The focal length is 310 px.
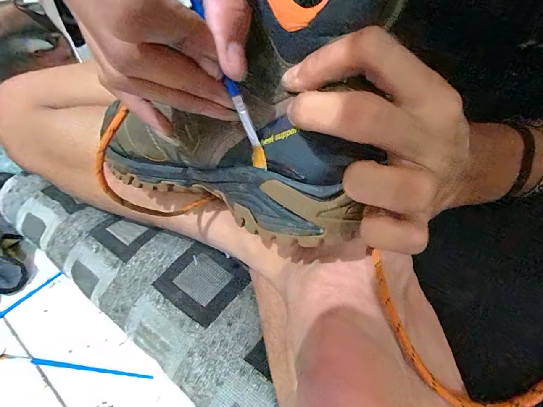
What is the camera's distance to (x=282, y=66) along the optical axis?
16.1 cm

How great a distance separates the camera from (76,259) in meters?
0.350

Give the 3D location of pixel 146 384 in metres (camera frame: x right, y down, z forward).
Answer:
(-0.113, 0.165, 0.296)

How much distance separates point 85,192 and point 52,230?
71 mm

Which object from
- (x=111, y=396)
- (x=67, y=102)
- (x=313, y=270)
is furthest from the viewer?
(x=67, y=102)

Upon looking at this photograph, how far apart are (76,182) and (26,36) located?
0.375 metres

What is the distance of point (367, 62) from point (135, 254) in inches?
11.51

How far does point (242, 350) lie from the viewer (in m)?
0.262

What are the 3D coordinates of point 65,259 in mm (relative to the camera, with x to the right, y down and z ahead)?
(-219, 60, 356)

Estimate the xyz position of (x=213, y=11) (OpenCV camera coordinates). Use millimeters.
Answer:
(-24, -81, 134)

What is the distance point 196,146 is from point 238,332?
6.44 inches

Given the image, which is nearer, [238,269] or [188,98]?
[188,98]

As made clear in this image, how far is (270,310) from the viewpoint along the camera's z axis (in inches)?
10.11

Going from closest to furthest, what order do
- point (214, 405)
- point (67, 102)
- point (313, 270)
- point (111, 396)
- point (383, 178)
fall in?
point (383, 178) < point (313, 270) < point (214, 405) < point (111, 396) < point (67, 102)

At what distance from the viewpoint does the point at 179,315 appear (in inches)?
11.23

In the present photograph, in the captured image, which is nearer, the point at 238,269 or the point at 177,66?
the point at 177,66

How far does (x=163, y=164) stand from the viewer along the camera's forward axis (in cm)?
23.9

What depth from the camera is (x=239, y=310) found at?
287 millimetres

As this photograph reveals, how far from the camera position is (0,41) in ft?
1.720

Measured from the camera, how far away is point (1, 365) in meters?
0.327

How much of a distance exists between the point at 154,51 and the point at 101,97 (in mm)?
267

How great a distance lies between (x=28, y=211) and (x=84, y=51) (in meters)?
0.331

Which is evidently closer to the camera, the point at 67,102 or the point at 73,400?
the point at 73,400
